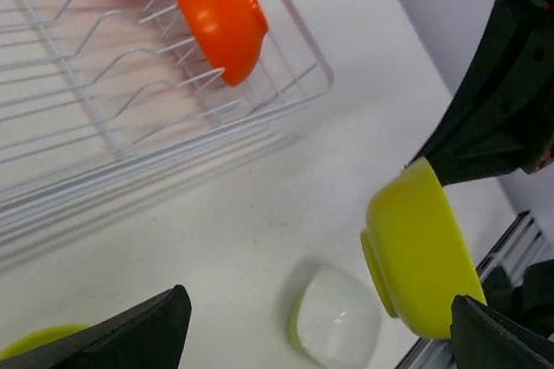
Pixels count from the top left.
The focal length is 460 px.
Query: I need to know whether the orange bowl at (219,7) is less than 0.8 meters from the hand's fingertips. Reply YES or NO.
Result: YES.
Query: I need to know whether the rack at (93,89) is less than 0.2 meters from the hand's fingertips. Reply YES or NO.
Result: NO.
